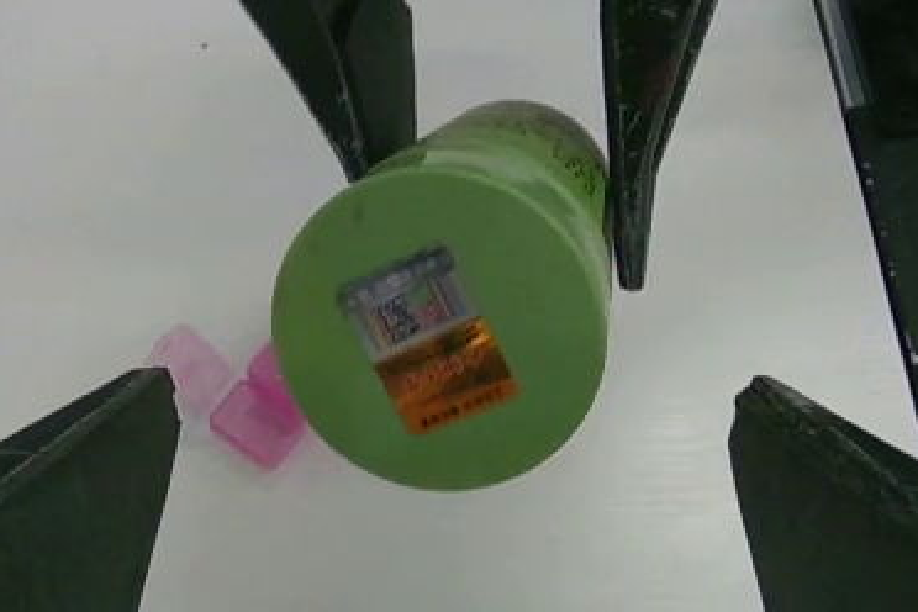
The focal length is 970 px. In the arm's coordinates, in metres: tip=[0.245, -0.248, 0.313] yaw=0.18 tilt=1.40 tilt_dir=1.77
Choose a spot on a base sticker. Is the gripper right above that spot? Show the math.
Base sticker: at (435, 351)
Going straight down, the gripper lands at: (445, 401)
Offset right in the picture ≈ 0.001 m
Offset up in the picture ≈ 0.001 m
Picture right, in the arm's axes = (cos(yaw), sin(yaw)) = (cos(0.18), sin(0.18)) = (0.984, 0.179)
Picture up, in the arm's axes = (-sin(yaw), cos(yaw)) = (-0.179, 0.984)
Move = offset right · picture right + offset up · picture up = 0.001 · (0.984, 0.179) + 0.001 · (-0.179, 0.984) = (0.001, 0.001) m
New position = tip + move = (0.245, -0.248) + (0.001, 0.001) = (0.246, -0.247) m
Length of the move = √(0.001² + 0.001²) = 0.001 m
Lined up (within 0.02 m)? 0.001 < 0.02, so yes
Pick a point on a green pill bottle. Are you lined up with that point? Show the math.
Green pill bottle: at (445, 287)
Going straight down, the gripper lands at: (445, 401)
Offset right in the picture ≈ 0.003 m
Offset up in the picture ≈ 0.008 m
Picture right, in the arm's axes = (cos(yaw), sin(yaw)) = (cos(0.18), sin(0.18)) = (0.984, 0.179)
Picture up, in the arm's axes = (-sin(yaw), cos(yaw)) = (-0.179, 0.984)
Move = offset right · picture right + offset up · picture up = 0.003 · (0.984, 0.179) + 0.008 · (-0.179, 0.984) = (0.002, 0.008) m
New position = tip + move = (0.245, -0.248) + (0.002, 0.008) = (0.247, -0.240) m
Length of the move = √(0.002² + 0.008²) = 0.008 m
Lined up (within 0.02 m)? 0.008 < 0.02, so yes
